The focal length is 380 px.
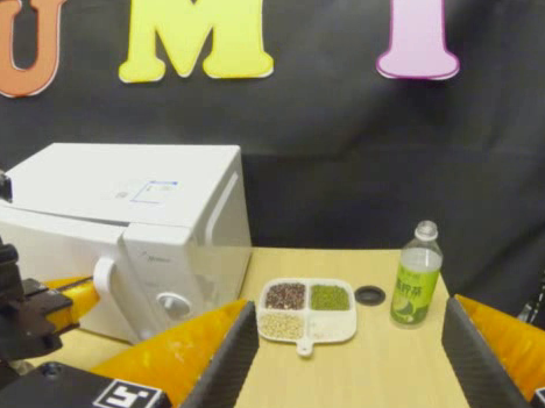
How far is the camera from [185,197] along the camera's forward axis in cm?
48.4

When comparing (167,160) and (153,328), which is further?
(167,160)

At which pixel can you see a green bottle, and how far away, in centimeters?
(415, 290), 47.9 centimeters

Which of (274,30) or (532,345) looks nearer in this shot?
(532,345)

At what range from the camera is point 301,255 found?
0.744 metres

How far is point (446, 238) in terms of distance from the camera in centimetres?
80.6

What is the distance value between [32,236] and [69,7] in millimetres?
625

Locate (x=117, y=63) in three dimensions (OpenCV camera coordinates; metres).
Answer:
(-0.362, -0.339, 0.728)

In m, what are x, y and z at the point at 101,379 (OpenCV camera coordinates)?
(-0.044, 0.050, 0.076)

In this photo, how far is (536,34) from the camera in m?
0.544

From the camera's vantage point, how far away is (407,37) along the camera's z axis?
0.616 metres

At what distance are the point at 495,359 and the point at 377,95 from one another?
2.245 feet

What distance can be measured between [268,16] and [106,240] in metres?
0.566

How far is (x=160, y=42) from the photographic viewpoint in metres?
0.718

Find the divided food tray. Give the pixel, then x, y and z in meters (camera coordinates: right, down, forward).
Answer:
(305, 310), at (0.049, 0.200, 0.587)

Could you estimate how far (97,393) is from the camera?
0.228 ft

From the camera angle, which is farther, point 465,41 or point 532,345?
point 465,41

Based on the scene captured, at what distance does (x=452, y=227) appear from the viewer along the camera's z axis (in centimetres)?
78.9

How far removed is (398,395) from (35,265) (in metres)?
0.549
